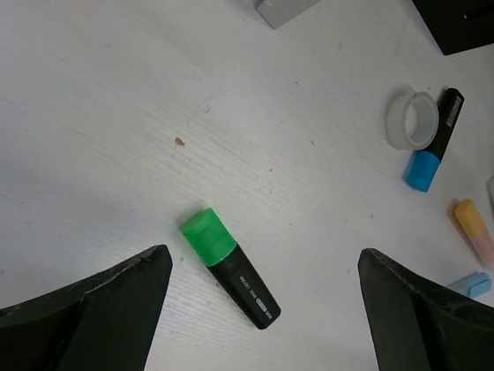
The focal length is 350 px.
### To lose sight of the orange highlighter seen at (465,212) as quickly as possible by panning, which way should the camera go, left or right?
Left

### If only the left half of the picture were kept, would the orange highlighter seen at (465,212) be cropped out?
Yes

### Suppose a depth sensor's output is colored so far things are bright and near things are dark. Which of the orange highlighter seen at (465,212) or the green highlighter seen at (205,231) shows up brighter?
The orange highlighter

